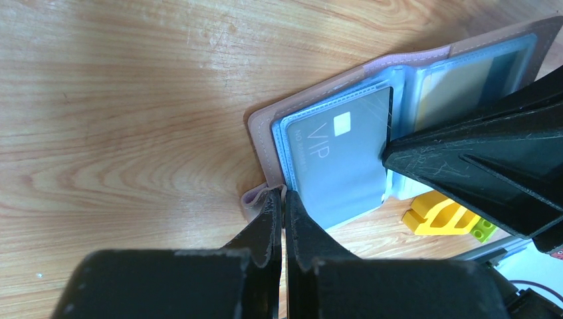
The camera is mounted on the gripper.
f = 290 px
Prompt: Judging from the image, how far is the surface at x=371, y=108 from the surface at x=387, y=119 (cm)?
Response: 1.4 cm.

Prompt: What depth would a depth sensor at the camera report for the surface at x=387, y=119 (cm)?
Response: 14.5 cm.

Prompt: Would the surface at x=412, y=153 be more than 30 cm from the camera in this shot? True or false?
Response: False.

